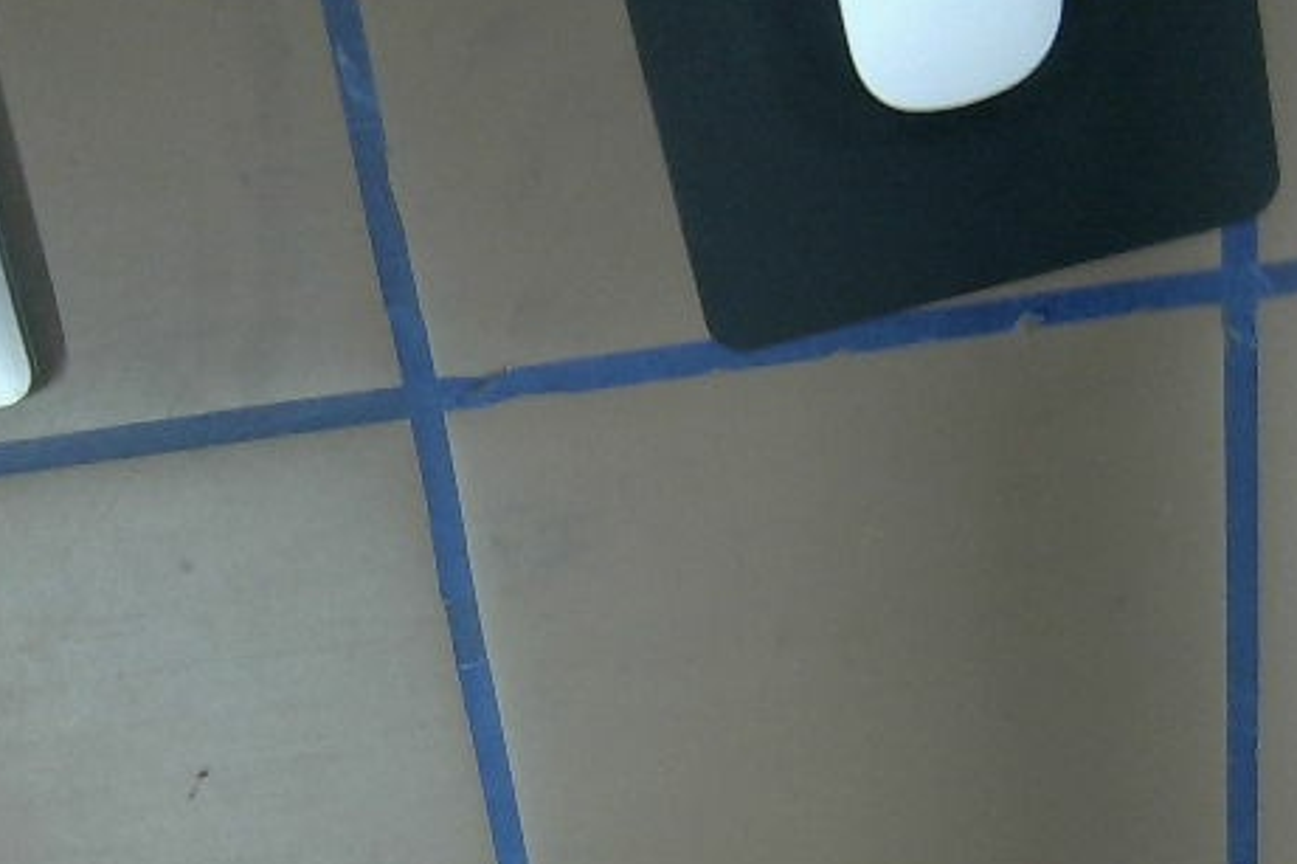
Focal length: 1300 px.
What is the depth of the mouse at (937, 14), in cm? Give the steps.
True span ≈ 5.9 cm
Opposite edges: (839, 14), (1062, 14)
Span in pixels = 1062 - 839 = 223 px
Distance = focal length * true span / span in pixels = 1300 * 5.9 / 223 = 34.4 cm
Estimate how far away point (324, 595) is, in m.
0.401
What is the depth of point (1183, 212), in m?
0.367
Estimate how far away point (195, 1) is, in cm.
35.0
